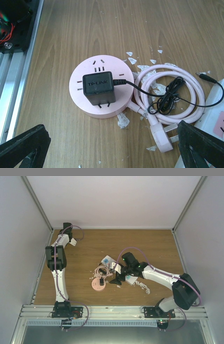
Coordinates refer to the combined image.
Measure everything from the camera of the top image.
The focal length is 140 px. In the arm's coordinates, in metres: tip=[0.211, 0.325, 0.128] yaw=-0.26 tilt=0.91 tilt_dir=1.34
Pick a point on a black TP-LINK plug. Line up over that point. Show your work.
Black TP-LINK plug: pixel (98, 87)
Where the gripper would land: (117, 141)
Gap right in the picture ≈ -0.018 m
Gap up in the picture ≈ 0.052 m
Picture right, in the arm's axes = (cos(yaw), sin(yaw)) = (cos(-0.26), sin(-0.26)) = (0.966, -0.257)
Picture up, in the arm's axes = (-sin(yaw), cos(yaw)) = (0.257, 0.966)
Move = gap right × picture right + gap up × picture up = -0.018 × (0.966, -0.257) + 0.052 × (0.257, 0.966) = (-0.004, 0.055) m
New position = tip + move = (0.211, 0.325) + (-0.004, 0.055) = (0.207, 0.380) m
Distance to move = √((-0.004)² + 0.055²) = 0.055 m
Lined up to begin with (within 0.02 m)? 0.055 ≥ 0.02, so no
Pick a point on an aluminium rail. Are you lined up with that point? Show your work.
Aluminium rail: pixel (17, 91)
Where the gripper would land: (117, 141)
Gap right in the picture ≈ -0.178 m
Gap up in the picture ≈ 0.086 m
Picture right, in the arm's axes = (cos(yaw), sin(yaw)) = (cos(-0.26), sin(-0.26)) = (0.966, -0.257)
Picture up, in the arm's axes = (-sin(yaw), cos(yaw)) = (0.257, 0.966)
Move = gap right × picture right + gap up × picture up = -0.178 × (0.966, -0.257) + 0.086 × (0.257, 0.966) = (-0.150, 0.129) m
New position = tip + move = (0.211, 0.325) + (-0.150, 0.129) = (0.061, 0.454) m
Distance to move = √((-0.150)² + 0.129²) = 0.198 m
Lined up (within 0.02 m)? 0.198 ≥ 0.02, so no
